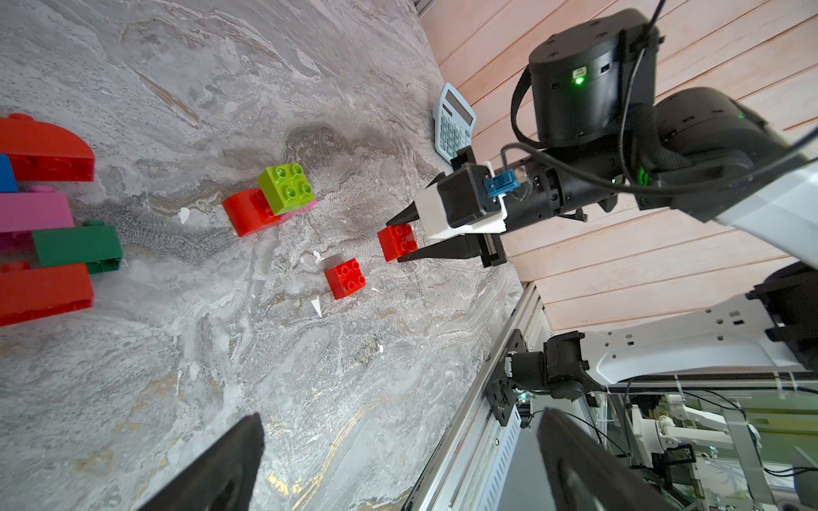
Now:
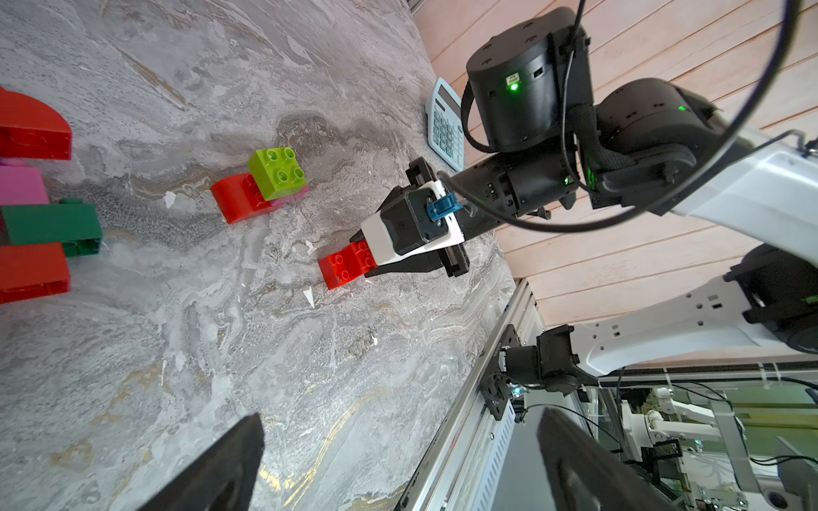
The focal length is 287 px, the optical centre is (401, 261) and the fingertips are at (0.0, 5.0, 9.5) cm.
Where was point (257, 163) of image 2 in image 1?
[267, 179]
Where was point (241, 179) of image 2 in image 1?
[252, 194]
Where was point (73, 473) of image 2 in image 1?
[96, 478]
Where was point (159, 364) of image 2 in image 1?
[174, 374]
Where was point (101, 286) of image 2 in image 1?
[121, 301]
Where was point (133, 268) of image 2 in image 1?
[151, 283]
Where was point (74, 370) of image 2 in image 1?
[97, 381]
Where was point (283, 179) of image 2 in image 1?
[291, 195]
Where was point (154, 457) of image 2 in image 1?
[169, 462]
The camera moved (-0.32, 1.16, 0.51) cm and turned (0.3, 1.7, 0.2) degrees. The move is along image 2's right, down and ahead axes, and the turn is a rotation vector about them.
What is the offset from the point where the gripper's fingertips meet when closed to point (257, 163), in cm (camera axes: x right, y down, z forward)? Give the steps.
Same point in image 1: (267, 179)
Lens distortion: small
Corrected for the turn = (267, 179) rotated by (-0.3, -1.7, -0.2) degrees = (256, 180)
Shift in y = 180 - 163 = 17 px
Pixels from centre = 180 - 261 = -81 px
Depth = (focal length · move down - pixels from centre · move ahead) / shift = (287 · 1.16 - (-81) · 0.51) / 17 = (332.92 - (-41.31)) / 17 = 374.23 / 17 = 22.0 cm
Right of the camera ≈ -11.0 cm
Down from the camera ≈ -7.0 cm
Offset = (right, down, depth) - fingertips = (-11.0, -7.0, 22.0) - (0.0, 5.0, 9.5) = (-11.0, -12.0, 12.5) cm
Between the fingers? no
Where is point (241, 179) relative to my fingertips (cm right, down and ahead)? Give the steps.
Same point in image 1: (252, 194)
Lens distortion: small
Corrected for the turn = (252, 194) rotated by (-0.3, -1.7, -0.2) degrees = (241, 195)
Shift in y = 195 - 179 = 16 px
Pixels from centre = 195 - 261 = -66 px
Depth = (focal length · move down - pixels from centre · move ahead) / shift = (287 · 1.16 - (-66) · 0.51) / 16 = (332.92 - (-33.66)) / 16 = 366.58 / 16 = 22.9 cm
Right of the camera ≈ -12.8 cm
Down from the camera ≈ -6.1 cm
Offset = (right, down, depth) - fingertips = (-12.8, -6.1, 22.9) - (0.0, 5.0, 9.5) = (-12.8, -11.1, 13.4) cm
Between the fingers? no
